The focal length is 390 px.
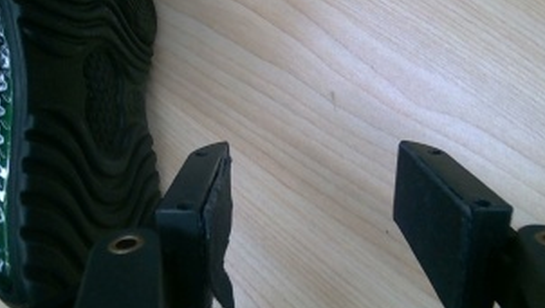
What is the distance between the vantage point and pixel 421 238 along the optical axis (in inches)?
3.57

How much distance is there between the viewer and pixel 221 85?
19.2cm

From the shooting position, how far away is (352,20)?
192mm

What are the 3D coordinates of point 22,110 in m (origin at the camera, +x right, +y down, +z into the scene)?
(-0.074, -0.013, 0.116)

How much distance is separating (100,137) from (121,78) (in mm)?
29

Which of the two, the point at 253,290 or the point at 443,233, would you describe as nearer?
the point at 443,233

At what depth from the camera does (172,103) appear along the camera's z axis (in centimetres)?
19.2

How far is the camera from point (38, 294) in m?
0.116

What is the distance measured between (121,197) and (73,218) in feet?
0.081

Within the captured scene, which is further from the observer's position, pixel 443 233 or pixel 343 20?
pixel 343 20

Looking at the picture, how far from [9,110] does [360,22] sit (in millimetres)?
151

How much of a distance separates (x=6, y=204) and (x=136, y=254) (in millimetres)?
72

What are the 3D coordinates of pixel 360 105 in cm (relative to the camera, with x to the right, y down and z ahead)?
(4.1, -2.3, 18.4)

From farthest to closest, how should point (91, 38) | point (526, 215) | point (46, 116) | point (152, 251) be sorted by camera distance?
point (526, 215) → point (91, 38) → point (46, 116) → point (152, 251)

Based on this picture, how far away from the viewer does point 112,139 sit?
149mm

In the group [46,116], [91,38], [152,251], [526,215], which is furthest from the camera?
[526,215]

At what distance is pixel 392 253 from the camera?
173 millimetres

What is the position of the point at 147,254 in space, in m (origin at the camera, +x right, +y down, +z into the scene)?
(-0.021, 0.017, 0.065)

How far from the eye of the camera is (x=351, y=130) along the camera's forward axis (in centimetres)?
18.3

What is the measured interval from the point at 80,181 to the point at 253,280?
0.085 m

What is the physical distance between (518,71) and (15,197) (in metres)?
0.208

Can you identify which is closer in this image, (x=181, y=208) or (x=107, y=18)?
(x=181, y=208)

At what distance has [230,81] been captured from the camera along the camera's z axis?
19.2 centimetres
